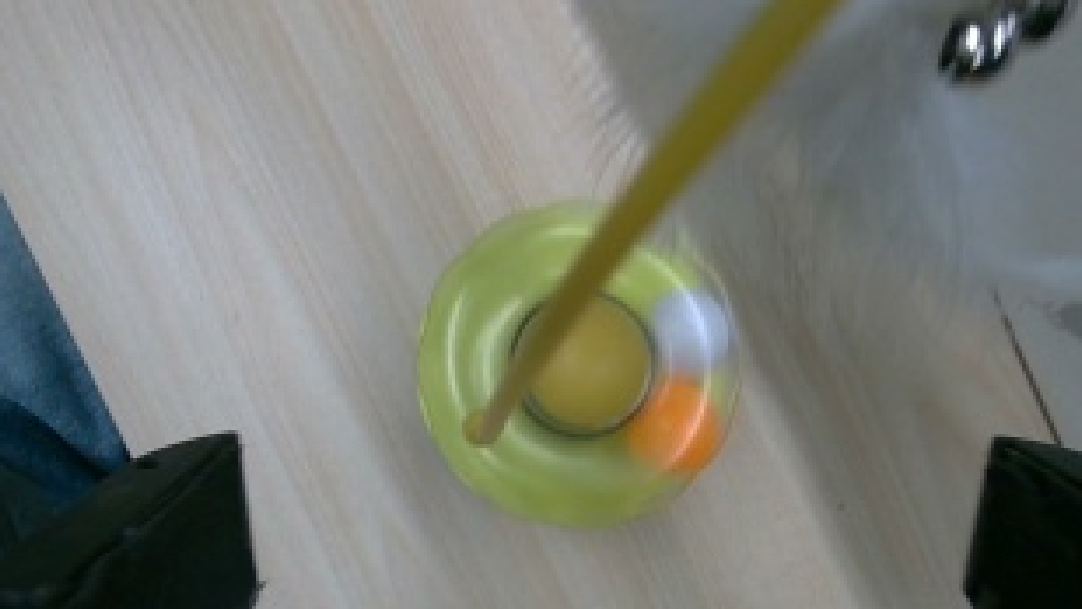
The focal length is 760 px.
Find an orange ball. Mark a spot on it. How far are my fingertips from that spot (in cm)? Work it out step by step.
Where the fingertips would meet: pixel (601, 456), depth: about 11.2 cm
Orange ball: pixel (674, 432), depth: about 19.9 cm
Forward = object depth - fingertip depth = 19.9 - 11.2 = 8.7 cm
Right of the fingertips: about 2.6 cm
Down from the fingertips: about -0.1 cm
Total distance = sqrt(forward^2 + right^2 + down^2) = sqrt(8.7^2 + 2.6^2 + (-0.1)^2) = 9.1 cm
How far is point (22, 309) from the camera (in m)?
0.265
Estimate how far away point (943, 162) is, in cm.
24.2
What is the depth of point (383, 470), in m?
0.249
